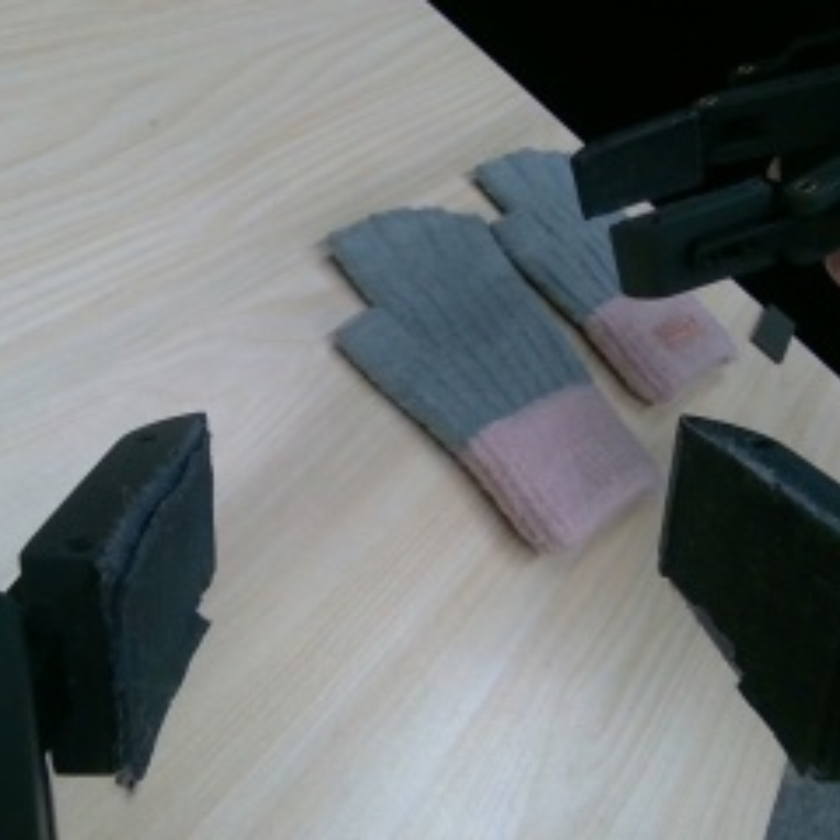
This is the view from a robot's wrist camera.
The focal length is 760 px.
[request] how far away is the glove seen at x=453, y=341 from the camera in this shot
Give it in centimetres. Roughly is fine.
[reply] The glove seen at x=453, y=341 sits about 30 cm away.
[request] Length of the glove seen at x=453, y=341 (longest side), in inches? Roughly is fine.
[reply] 6 in or so.
